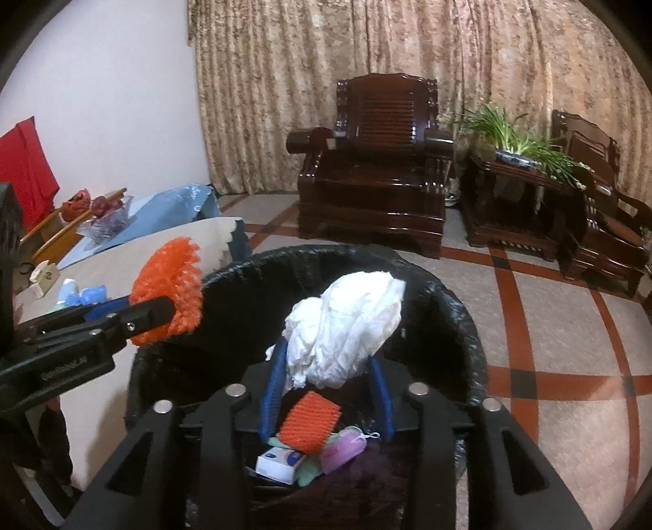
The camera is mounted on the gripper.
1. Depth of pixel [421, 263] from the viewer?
1161mm
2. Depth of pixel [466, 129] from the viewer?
1253mm
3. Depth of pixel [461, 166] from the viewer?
1452mm
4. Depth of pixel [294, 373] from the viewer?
106mm
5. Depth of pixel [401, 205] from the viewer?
1125mm
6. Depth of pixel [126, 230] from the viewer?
630mm
